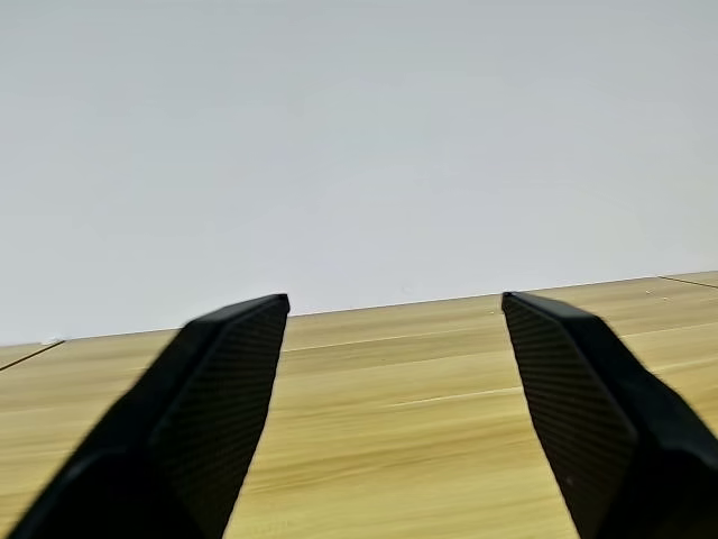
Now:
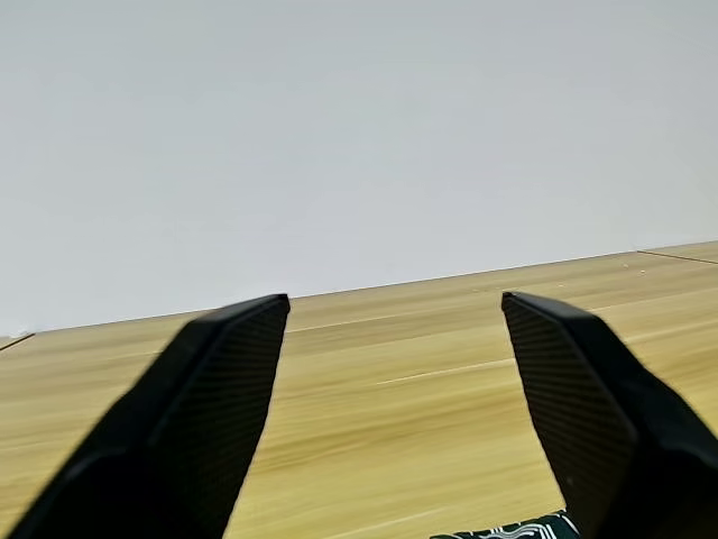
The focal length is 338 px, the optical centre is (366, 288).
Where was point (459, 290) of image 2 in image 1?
[475, 311]
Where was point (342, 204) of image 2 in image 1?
[361, 225]
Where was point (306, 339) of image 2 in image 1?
[322, 357]
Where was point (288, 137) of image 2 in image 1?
[312, 160]
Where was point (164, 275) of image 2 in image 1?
[189, 289]
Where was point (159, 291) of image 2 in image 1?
[184, 304]
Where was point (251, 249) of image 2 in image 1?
[272, 266]
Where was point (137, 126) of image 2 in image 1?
[171, 149]
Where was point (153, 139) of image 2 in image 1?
[185, 161]
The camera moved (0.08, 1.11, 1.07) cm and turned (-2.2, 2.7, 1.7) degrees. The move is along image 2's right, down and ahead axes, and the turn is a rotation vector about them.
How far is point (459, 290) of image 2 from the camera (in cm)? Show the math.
Same point in image 1: (475, 311)
Lens distortion: small
Without the rotation = (475, 311) rotated by (2.2, -2.7, -1.7) degrees = (458, 295)
Disparity in y = 295 - 290 = 5 px, too small to triangulate
Estimated depth ≈ 67.9 cm
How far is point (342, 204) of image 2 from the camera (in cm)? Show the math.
Same point in image 1: (361, 225)
Lens distortion: small
Without the rotation = (361, 225) rotated by (2.2, -2.7, -1.7) degrees = (343, 212)
Disparity in y = 212 - 204 = 8 px, too small to triangulate
Estimated depth ≈ 65.6 cm
